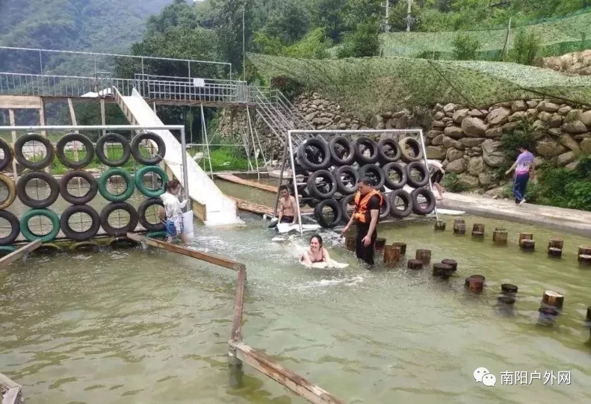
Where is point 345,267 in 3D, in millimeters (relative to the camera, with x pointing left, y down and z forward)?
(-787, 1025, 7168)

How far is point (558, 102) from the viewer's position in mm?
11734

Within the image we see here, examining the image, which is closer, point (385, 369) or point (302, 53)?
point (385, 369)

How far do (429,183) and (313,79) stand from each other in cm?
949

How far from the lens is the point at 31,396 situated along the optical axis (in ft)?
12.6

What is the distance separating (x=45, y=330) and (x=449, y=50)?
56.7 feet

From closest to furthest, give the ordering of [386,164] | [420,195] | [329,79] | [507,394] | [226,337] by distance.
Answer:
[507,394]
[226,337]
[386,164]
[420,195]
[329,79]

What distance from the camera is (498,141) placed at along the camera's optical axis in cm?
1286

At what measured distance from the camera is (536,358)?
14.6 ft

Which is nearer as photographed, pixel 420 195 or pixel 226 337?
pixel 226 337

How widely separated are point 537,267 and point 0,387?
282 inches

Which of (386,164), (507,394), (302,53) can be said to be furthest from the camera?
(302,53)

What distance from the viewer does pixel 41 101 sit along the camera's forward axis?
16.1 meters

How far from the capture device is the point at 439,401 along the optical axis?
12.4ft

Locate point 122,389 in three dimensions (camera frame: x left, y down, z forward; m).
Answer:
(1.49, 1.62, 3.95)

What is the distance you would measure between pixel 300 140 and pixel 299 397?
535 inches

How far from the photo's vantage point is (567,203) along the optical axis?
10.9 m

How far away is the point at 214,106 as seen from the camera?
704 inches

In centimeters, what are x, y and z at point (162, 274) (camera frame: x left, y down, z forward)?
(204, 110, 698)

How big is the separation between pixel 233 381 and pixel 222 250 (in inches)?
169

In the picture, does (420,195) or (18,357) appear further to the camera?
(420,195)

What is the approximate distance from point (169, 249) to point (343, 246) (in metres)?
3.10

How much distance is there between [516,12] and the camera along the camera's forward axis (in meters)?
24.8
